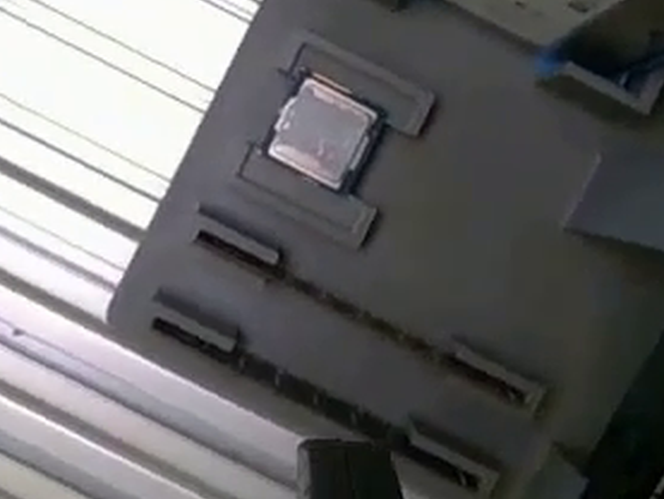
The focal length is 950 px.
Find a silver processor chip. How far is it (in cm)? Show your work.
Position in the image: (327, 130)
Edge pixels: (280, 110), (365, 155)
Apparent size = √((365 - 280)² + (155 - 110)²) = 96 px
Actual size ≈ 3.6 cm
Distance from the camera = focal length × actual size / apparent size = 950 × 3.6 / 96 = 35.6 cm
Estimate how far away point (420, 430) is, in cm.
36.3
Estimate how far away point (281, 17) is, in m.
0.360
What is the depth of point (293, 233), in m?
0.362
